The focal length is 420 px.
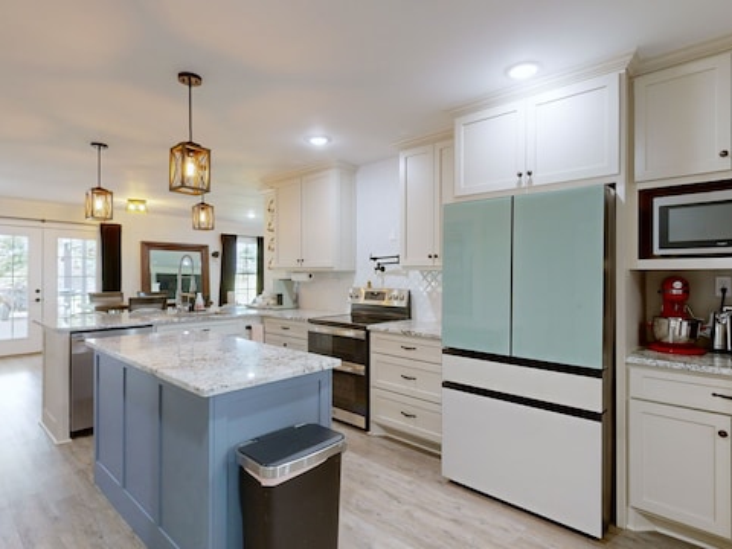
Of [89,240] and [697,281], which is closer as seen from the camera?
[697,281]

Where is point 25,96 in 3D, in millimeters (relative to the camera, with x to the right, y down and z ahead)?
(-2185, -1139, 2707)

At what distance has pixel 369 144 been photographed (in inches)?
146

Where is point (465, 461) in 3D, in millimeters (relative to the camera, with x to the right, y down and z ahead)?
(604, 1131, 2567)

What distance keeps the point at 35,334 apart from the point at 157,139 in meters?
4.99

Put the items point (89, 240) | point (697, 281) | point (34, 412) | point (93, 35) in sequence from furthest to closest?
point (89, 240) > point (34, 412) > point (697, 281) > point (93, 35)

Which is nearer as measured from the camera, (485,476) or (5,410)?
(485,476)

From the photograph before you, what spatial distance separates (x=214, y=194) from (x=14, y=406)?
3.33 metres

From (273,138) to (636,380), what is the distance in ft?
10.0

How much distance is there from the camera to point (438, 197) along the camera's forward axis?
11.1 ft

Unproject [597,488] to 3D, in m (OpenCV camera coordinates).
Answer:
(1.14, 1.05, 2.09)

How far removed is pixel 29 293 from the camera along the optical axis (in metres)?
6.46

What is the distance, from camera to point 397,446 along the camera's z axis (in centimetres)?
330

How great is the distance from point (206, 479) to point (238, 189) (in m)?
4.61

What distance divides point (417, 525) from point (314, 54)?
254cm

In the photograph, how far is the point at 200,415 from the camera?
1.64m

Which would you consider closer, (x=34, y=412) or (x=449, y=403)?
(x=449, y=403)

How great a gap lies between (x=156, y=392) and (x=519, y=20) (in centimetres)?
235

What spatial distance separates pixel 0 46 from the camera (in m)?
2.11

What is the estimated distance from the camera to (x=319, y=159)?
13.7 ft

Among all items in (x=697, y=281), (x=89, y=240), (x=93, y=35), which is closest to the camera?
(x=93, y=35)

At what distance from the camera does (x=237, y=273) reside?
9.14 m

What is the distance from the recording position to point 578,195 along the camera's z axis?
2.14 metres
